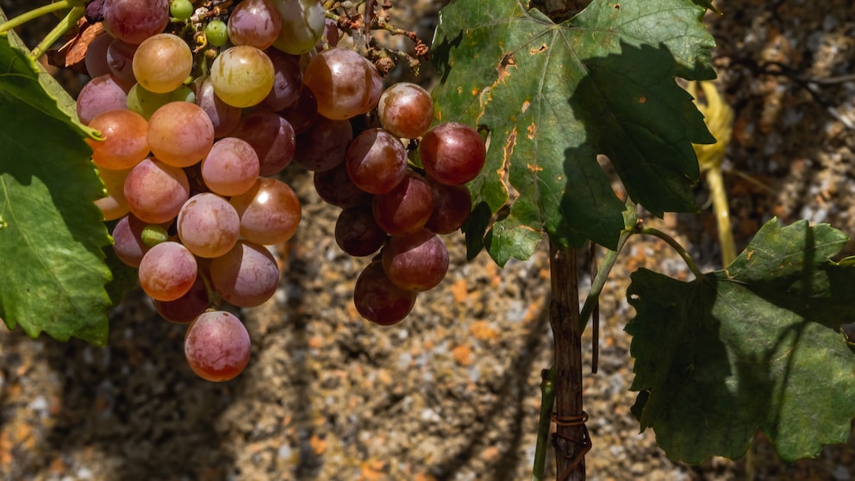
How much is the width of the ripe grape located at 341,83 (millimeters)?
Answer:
21 millimeters
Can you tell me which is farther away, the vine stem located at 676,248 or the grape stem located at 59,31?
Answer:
the vine stem
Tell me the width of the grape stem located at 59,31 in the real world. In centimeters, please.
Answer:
0.3 centimeters
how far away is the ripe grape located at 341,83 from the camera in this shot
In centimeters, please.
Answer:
35.9 centimeters
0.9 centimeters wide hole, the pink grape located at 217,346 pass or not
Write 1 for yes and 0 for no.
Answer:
0
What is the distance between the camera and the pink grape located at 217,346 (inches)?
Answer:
14.3 inches
